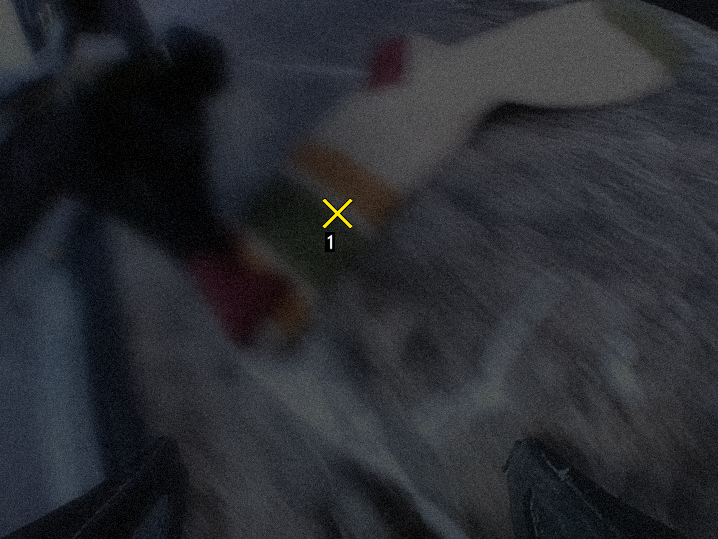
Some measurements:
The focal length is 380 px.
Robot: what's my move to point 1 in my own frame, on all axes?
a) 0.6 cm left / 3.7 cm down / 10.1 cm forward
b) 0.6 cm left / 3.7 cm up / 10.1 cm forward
b)
